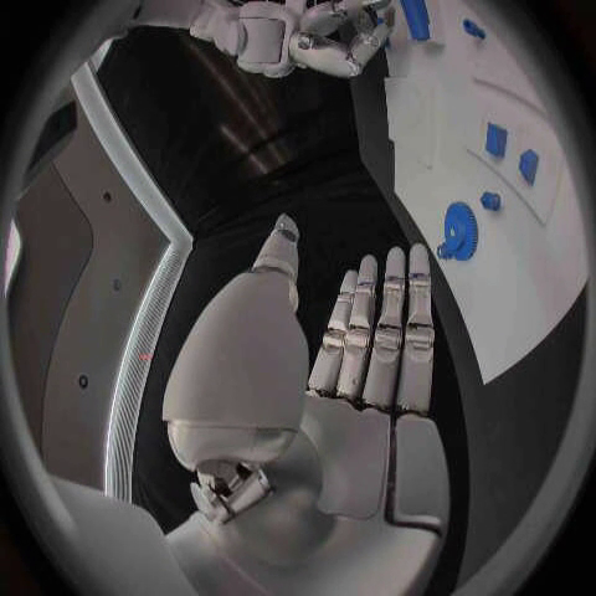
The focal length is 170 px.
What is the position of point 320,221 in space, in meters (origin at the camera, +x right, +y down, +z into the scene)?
(0.146, -0.412, 1.080)

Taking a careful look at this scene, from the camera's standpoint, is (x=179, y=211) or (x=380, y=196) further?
(x=179, y=211)

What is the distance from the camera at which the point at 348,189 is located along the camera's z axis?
112.2cm

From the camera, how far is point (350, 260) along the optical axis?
34.89 inches

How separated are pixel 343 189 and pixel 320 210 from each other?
23.5 cm

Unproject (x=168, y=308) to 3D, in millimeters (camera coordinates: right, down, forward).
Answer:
(-1225, 80, 1287)

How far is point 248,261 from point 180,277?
88.2 cm

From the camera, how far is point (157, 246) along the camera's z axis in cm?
126.0

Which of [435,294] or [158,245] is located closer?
[435,294]

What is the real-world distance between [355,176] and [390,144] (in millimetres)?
1008

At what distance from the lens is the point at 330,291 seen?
2.800 feet

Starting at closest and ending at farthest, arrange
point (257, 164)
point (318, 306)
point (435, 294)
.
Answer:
point (435, 294)
point (318, 306)
point (257, 164)

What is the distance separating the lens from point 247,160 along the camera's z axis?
1119 millimetres

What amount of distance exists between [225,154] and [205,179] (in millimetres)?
294

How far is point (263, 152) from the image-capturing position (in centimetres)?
107.1

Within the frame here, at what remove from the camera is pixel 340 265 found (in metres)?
0.895

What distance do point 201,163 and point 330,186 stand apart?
1101 mm

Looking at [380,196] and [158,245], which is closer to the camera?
[380,196]

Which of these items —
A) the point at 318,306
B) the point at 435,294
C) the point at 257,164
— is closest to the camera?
the point at 435,294

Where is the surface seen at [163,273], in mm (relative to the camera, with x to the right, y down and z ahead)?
(-1301, -185, 1289)

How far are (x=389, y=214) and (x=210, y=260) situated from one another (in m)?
1.431

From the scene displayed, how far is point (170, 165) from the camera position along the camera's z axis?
1.088 meters

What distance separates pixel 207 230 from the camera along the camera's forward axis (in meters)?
1.613
